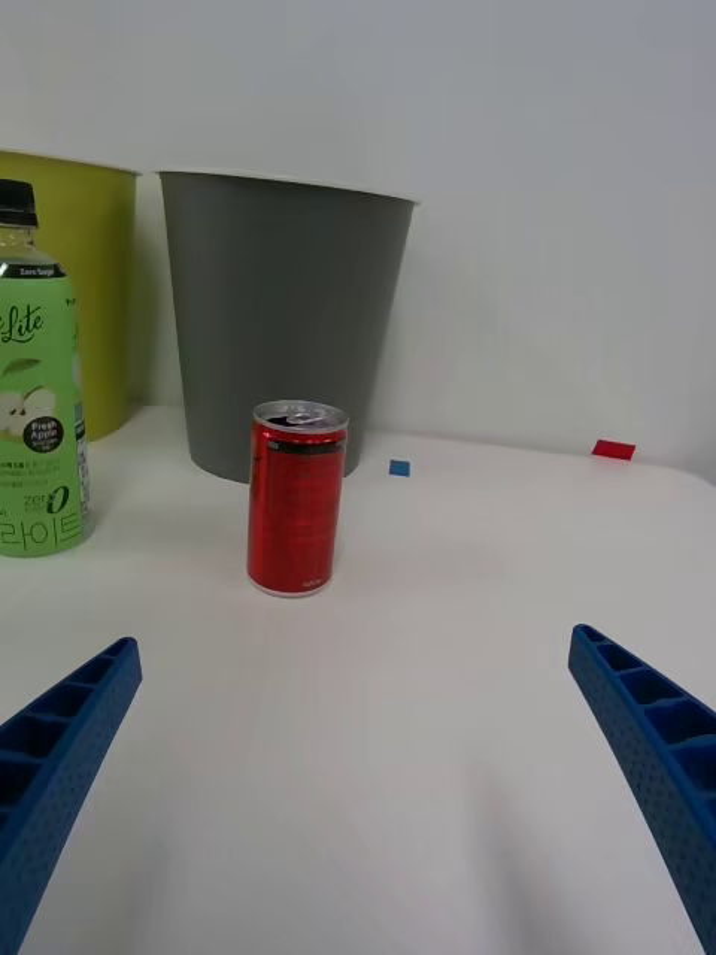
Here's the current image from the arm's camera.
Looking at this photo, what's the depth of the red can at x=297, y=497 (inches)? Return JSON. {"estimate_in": 12.4}
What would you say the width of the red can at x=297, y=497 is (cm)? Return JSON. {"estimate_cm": 5.0}
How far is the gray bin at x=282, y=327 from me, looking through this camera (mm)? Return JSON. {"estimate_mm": 423}
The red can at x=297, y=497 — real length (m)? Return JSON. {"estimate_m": 0.113}
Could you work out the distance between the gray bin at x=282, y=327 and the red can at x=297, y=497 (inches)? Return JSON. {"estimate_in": 6.4}
